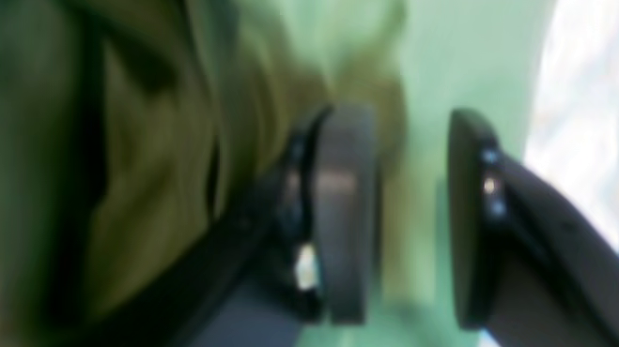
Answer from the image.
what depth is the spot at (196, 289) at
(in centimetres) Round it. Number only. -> 7
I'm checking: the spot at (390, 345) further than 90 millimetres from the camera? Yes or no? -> yes
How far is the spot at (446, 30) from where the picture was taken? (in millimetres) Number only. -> 194
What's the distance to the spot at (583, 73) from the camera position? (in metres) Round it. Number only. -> 0.20
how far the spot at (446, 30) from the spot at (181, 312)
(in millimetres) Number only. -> 161
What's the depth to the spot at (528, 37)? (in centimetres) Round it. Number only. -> 20
